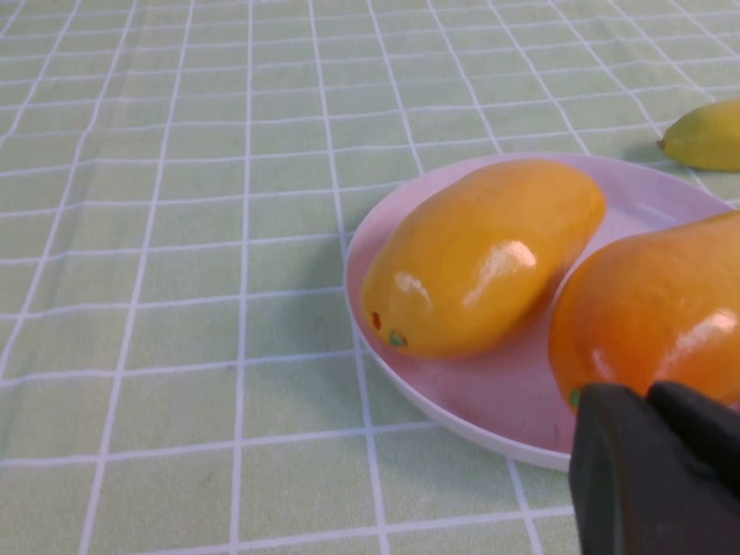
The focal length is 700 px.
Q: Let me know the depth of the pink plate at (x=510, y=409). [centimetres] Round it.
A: Estimated at 26 cm.
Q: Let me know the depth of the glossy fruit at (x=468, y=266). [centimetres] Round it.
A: Estimated at 25 cm.
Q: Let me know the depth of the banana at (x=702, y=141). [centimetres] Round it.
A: Estimated at 36 cm.
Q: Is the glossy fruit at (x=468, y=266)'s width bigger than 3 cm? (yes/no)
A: Yes
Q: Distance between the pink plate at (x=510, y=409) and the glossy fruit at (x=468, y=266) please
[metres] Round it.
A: 0.06 m or so.
